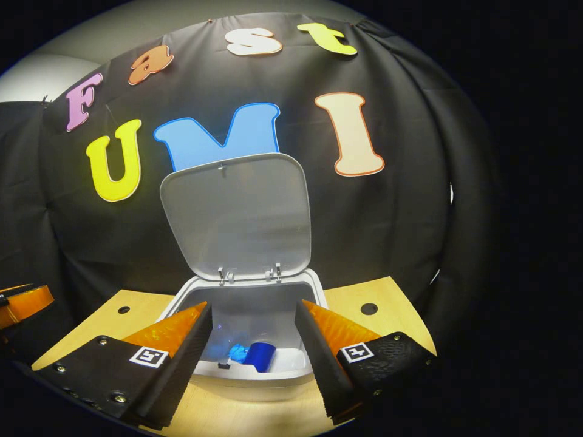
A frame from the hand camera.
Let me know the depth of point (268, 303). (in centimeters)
31.0cm.
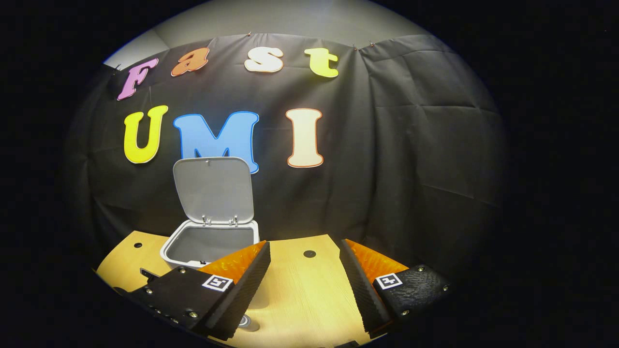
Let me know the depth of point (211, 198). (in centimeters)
34.2cm.
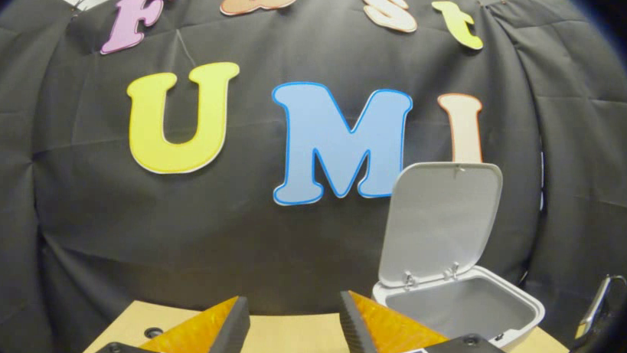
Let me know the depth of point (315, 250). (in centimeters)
57.3cm.
